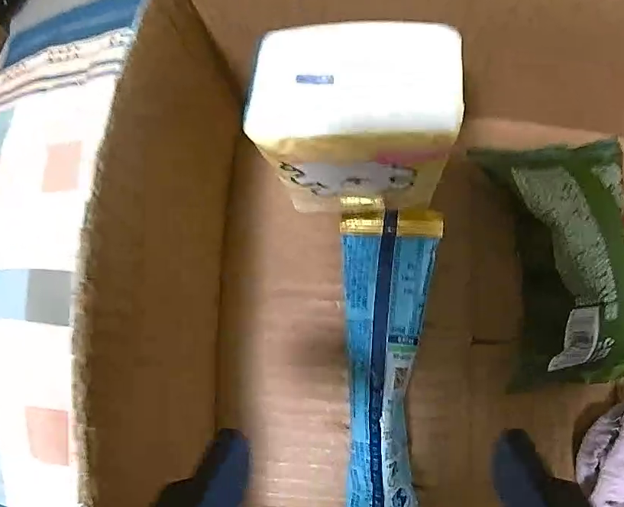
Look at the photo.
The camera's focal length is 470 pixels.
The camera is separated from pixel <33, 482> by 21.1 cm.
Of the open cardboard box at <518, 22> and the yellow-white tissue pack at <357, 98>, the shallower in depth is the yellow-white tissue pack.
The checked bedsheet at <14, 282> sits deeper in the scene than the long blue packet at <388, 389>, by 5.7 cm.
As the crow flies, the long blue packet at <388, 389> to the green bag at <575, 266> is 9.0 cm.
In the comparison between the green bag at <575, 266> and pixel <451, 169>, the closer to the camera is the green bag at <575, 266>.
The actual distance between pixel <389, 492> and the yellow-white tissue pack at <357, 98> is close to 14.7 cm.
